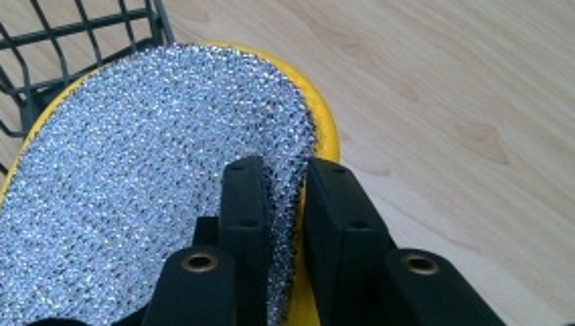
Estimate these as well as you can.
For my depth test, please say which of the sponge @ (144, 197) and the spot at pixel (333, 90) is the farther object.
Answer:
The spot at pixel (333, 90)
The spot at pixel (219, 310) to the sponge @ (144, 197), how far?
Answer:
7.9 cm
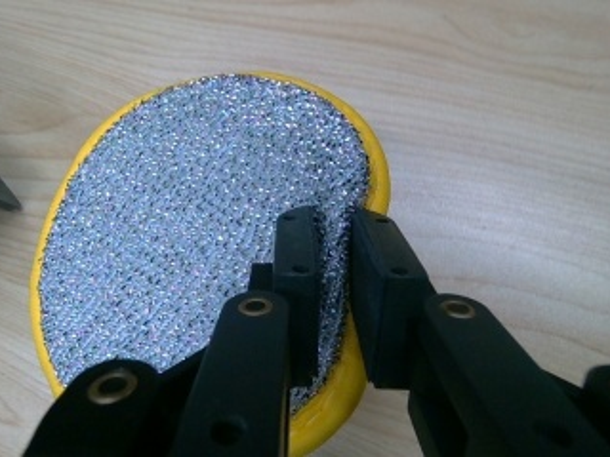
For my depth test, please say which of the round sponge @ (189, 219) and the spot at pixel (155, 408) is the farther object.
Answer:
The round sponge @ (189, 219)
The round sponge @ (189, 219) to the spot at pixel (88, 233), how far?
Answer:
4.1 cm
